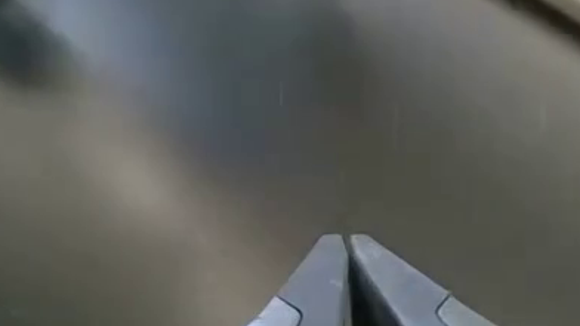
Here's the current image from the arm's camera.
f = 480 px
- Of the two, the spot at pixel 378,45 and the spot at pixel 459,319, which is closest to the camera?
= spot at pixel 459,319
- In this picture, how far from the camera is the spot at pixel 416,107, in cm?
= 38.1
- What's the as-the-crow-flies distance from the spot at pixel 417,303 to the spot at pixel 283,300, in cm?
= 2.0
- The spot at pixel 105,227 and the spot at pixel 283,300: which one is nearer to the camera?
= spot at pixel 283,300
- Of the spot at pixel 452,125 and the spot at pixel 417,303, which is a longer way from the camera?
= spot at pixel 452,125
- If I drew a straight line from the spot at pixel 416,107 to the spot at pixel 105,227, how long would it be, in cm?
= 27.0
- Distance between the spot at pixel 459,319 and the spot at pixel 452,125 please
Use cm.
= 32.4
